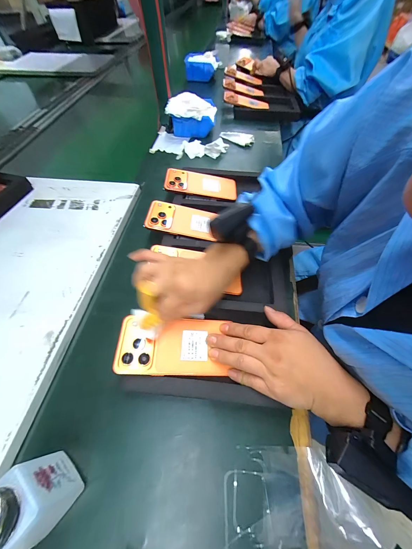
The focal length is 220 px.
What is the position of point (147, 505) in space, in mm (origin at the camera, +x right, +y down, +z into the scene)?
(-64, 252, 251)

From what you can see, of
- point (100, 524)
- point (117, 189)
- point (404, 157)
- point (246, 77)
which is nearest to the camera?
point (404, 157)

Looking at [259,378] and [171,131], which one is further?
[171,131]

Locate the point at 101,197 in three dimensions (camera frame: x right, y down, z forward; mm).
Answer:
(-235, -174, 486)

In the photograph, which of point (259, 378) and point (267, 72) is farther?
point (267, 72)

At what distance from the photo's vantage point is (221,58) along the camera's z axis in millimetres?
1005

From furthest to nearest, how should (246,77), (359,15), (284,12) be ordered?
(284,12)
(246,77)
(359,15)

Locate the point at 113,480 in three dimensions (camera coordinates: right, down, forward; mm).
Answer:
(-106, 236, 263)

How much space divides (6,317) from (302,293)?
0.524 m

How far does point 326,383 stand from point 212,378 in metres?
0.135

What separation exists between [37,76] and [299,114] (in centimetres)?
115.2

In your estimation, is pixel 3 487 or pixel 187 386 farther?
pixel 187 386

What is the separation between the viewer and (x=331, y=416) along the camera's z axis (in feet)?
0.808

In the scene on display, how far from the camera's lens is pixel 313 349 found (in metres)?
0.271

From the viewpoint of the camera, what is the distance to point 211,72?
3.187 ft

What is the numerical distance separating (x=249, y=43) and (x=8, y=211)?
1.749 meters

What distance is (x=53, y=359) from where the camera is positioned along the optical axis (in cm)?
31.2

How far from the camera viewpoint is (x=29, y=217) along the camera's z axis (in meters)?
0.459

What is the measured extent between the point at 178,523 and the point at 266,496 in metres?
0.097

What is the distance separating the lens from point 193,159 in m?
0.613

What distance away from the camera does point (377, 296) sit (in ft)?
0.695

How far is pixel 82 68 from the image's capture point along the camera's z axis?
1061 millimetres

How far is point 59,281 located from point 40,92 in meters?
1.267
